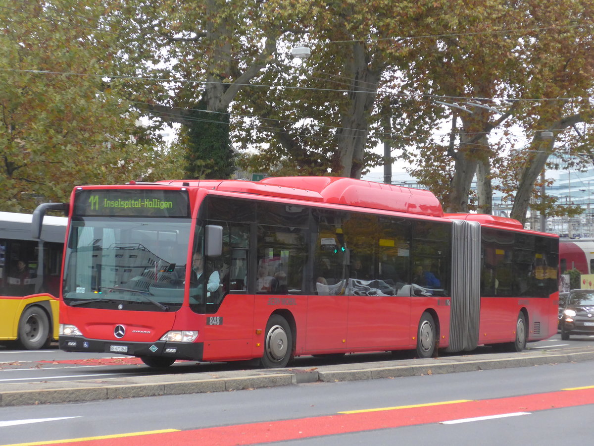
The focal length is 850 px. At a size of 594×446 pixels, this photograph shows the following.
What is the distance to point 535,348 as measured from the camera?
24.1 meters

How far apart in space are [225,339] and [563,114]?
24.6 metres

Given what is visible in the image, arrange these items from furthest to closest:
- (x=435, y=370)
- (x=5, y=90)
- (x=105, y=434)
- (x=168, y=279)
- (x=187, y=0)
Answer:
(x=187, y=0) → (x=5, y=90) → (x=435, y=370) → (x=168, y=279) → (x=105, y=434)

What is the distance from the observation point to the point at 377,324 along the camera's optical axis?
54.1 ft

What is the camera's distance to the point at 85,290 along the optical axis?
12812mm

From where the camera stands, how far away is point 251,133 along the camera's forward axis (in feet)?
112

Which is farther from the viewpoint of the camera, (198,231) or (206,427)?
(198,231)

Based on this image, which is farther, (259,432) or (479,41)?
(479,41)

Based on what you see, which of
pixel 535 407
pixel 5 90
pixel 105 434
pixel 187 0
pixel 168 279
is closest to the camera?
pixel 105 434

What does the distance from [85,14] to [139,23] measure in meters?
2.95

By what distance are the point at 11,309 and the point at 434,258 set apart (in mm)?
9281

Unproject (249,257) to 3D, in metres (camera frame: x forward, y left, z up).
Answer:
(13.42, 0.76, -0.54)

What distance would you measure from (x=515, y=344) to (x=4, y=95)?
50.3 ft

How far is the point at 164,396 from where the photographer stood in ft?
33.6

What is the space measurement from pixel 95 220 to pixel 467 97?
68.6 ft

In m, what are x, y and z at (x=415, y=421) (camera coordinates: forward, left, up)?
(8.99, -1.26, -2.10)

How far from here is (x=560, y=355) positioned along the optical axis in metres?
17.8

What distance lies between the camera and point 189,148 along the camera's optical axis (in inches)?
1245

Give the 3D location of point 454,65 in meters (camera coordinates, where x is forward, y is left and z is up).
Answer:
(29.70, -5.51, 5.51)

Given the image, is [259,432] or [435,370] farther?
[435,370]

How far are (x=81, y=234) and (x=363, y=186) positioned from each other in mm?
5986

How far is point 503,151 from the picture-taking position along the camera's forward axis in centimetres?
3562

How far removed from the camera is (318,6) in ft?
89.1
